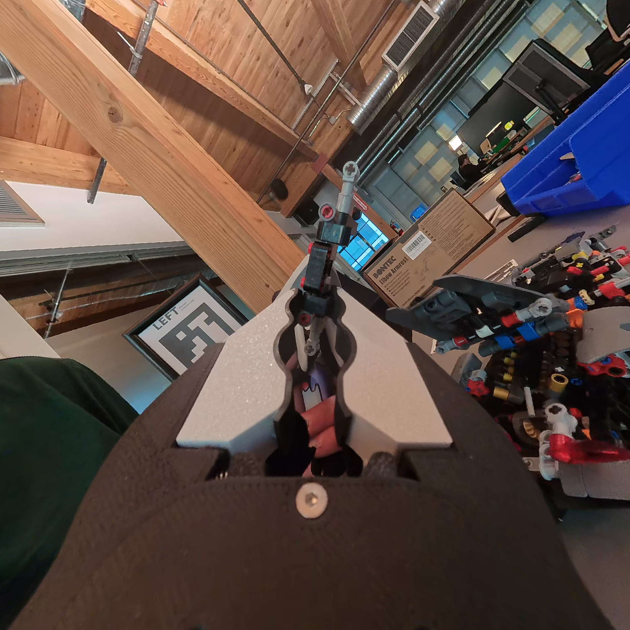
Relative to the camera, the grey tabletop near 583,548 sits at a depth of 118 mm.
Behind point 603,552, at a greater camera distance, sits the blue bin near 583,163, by 181 mm.
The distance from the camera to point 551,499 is 124 mm.
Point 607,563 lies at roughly 110 mm from the camera.
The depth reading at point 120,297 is 3431 mm.
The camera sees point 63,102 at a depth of 732 mm.
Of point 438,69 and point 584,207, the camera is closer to point 584,207.
